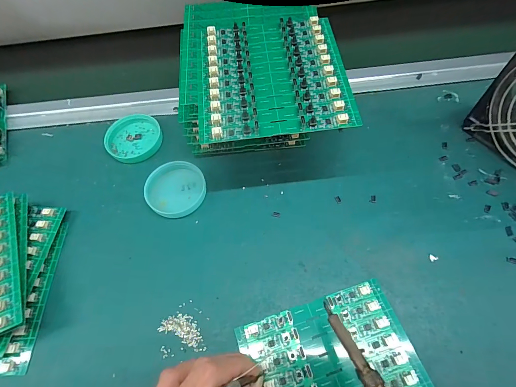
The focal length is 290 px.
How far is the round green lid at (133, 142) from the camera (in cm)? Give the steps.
Edge pixels: (103, 138), (163, 138)
Physical span ≈ 7.3 cm
Span in pixels = 163 - 103 = 60 px
Depth = focal length · physical span / span in pixels = 290 · 7.3 / 60 = 35.3 cm
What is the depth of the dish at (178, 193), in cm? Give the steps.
Edge pixels: (143, 189), (206, 189)
Physical span ≈ 6.9 cm
Span in pixels = 206 - 143 = 63 px
Depth = focal length · physical span / span in pixels = 290 · 6.9 / 63 = 31.8 cm
